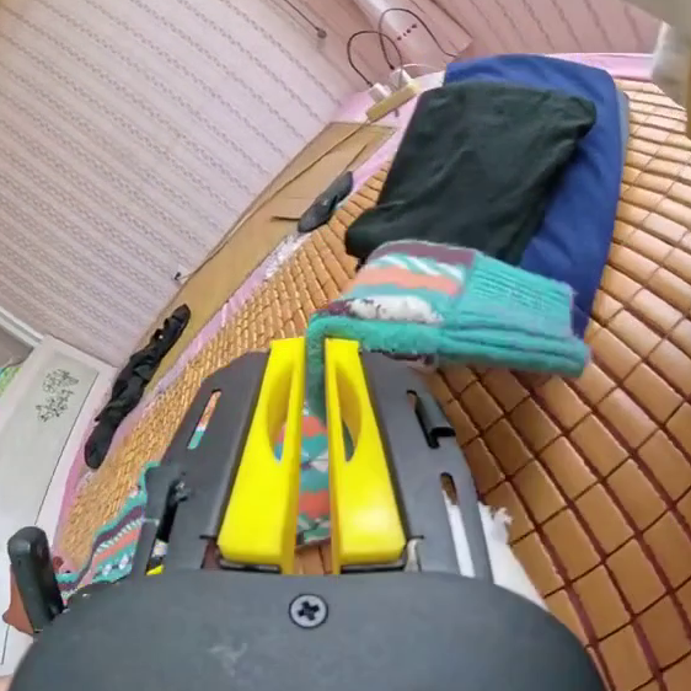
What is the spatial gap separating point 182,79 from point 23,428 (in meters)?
2.120

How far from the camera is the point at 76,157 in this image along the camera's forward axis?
1415mm

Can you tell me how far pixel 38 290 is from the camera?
1681mm

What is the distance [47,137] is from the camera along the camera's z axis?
4.195ft

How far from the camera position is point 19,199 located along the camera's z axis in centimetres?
137.3

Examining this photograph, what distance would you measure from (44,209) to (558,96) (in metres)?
2.408

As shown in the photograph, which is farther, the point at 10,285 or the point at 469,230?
the point at 10,285

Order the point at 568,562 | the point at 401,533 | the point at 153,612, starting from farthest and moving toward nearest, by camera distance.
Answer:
the point at 568,562 → the point at 401,533 → the point at 153,612

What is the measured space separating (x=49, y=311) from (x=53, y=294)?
139 mm

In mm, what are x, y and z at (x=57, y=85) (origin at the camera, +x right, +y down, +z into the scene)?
(-1570, -1471, 1153)

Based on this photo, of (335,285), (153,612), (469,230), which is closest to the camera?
(153,612)

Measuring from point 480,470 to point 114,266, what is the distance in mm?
2236

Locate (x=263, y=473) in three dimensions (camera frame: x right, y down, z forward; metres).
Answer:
(-0.018, 0.028, 0.071)

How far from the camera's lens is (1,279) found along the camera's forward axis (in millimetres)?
1543

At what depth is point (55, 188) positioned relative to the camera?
1.445 m

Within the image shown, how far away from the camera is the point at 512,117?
34.7 centimetres

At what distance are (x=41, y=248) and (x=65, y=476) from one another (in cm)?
138.9

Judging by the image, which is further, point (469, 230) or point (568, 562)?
point (469, 230)

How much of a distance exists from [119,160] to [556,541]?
2.266m

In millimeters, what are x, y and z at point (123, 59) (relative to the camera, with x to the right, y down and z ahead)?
(-1171, -1578, 1241)

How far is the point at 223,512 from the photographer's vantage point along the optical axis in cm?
6.3

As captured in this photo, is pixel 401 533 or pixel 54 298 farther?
pixel 54 298

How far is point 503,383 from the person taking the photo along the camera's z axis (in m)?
0.301
